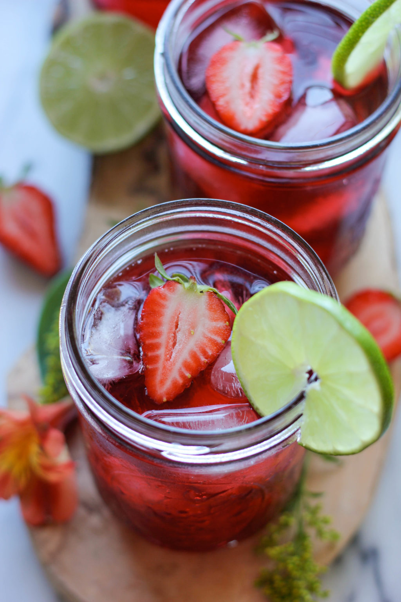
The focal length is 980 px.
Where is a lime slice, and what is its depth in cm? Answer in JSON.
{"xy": [320, 349], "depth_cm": 25.5}
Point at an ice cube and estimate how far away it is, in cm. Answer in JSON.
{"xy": [205, 416], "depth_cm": 27.7}
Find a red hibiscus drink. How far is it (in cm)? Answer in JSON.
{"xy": [181, 370], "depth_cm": 28.4}
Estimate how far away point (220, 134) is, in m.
0.309
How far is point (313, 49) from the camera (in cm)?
34.4
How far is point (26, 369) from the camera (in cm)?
37.6
